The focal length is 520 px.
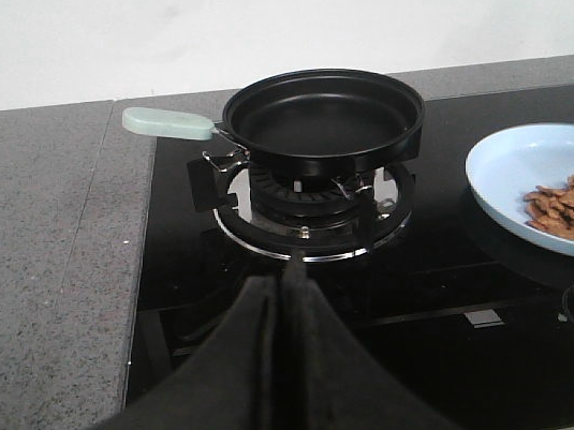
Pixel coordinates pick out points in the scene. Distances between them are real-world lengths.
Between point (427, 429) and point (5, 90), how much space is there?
2.352 ft

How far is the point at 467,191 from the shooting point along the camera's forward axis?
480mm

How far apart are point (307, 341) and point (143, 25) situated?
62.2 cm

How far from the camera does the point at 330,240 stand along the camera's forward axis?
41.0 centimetres

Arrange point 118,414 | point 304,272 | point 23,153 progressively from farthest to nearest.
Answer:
point 23,153, point 304,272, point 118,414

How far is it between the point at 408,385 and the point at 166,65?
504mm

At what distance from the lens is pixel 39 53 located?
2.072 feet

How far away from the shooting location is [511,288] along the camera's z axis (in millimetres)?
382

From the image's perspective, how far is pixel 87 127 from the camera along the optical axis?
62.2cm

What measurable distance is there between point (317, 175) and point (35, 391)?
8.98 inches

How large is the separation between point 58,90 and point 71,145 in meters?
0.119

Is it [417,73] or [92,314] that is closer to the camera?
[92,314]

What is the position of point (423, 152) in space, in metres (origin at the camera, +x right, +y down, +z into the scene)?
(0.140, -0.064, 0.538)

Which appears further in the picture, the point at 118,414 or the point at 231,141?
the point at 231,141

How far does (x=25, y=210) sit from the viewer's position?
490mm

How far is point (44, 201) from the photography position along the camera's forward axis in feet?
1.647

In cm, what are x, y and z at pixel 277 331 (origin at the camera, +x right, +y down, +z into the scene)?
(-0.2, 2.2, 10.2)

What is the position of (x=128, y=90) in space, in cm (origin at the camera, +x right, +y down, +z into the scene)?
(-20.5, -16.1, 67.7)

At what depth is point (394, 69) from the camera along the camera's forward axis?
715 millimetres

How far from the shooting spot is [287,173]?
37.9 centimetres

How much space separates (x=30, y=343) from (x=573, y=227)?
0.406 metres

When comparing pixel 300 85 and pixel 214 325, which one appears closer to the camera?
pixel 214 325

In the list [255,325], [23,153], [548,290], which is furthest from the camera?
[23,153]
